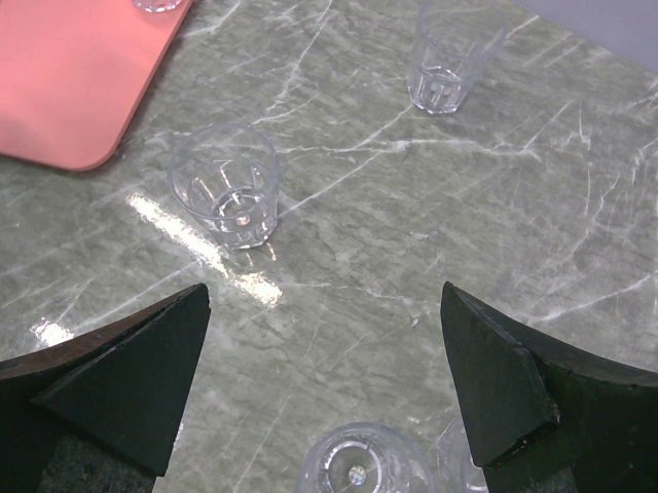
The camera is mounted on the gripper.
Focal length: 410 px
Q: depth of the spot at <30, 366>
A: 3 inches
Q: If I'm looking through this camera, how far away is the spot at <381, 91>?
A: 18 inches
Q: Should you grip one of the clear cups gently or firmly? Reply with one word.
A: Gently
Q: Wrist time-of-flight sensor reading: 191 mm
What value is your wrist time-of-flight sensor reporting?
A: 191 mm
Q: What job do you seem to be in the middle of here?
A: I seem to be gathering or arranging clear cups on a table.
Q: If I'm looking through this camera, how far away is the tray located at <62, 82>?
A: 17 inches
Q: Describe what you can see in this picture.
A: Several clear cups stand on a grey marble-patterned surface, with a flat pink object in one corner and two dark gripper fingers in the foreground.
